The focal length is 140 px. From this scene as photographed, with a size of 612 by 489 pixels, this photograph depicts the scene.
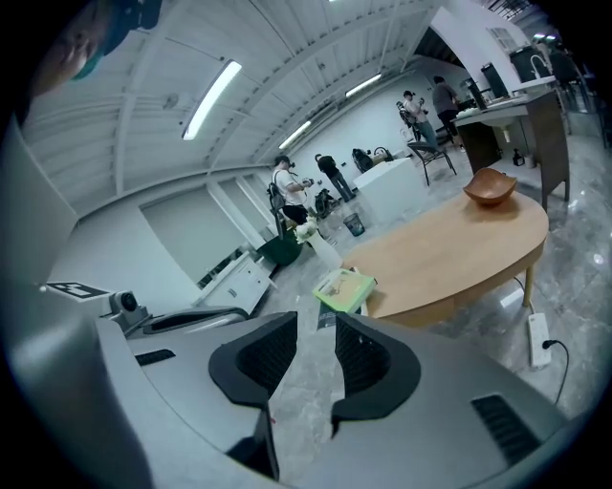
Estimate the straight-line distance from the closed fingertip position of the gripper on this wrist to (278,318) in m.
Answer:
0.022

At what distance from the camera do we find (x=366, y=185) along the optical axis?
5.339ft

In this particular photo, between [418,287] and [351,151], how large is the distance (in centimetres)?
488.6

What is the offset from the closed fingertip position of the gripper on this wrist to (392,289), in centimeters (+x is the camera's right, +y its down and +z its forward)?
(27.3, 10.5, 33.0)

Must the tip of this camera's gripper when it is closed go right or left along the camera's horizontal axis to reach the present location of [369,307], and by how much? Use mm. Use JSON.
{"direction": "right", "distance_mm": 196}

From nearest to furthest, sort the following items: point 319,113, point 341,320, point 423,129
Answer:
1. point 341,320
2. point 423,129
3. point 319,113

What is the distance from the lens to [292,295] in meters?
1.835

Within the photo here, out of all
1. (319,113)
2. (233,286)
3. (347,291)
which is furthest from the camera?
(319,113)

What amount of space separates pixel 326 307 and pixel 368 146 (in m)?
4.928

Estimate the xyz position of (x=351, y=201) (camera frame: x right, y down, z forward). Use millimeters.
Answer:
(1078, -1147, 3903)

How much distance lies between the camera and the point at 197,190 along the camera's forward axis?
249.3cm

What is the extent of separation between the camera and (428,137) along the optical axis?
2202 millimetres

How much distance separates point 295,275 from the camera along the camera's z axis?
2308 millimetres

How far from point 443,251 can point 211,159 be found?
371.0 centimetres

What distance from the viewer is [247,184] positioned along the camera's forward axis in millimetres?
3633

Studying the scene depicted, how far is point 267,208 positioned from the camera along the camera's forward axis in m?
3.946

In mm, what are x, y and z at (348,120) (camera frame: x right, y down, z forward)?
(1093, -3760, 3605)

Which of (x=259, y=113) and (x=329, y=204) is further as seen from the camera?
(x=329, y=204)

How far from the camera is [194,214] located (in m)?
2.292

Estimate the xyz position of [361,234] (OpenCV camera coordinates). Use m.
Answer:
(0.691, -0.118, 1.979)

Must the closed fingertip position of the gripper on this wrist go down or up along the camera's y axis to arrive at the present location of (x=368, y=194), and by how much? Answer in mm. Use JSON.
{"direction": "up", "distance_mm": 652}

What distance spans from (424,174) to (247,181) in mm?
4255

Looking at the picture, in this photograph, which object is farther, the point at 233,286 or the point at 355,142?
the point at 355,142

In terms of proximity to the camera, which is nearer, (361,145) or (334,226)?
(334,226)

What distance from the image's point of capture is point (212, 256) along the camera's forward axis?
2309mm

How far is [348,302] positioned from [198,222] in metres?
3.012

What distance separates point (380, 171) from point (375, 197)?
424mm
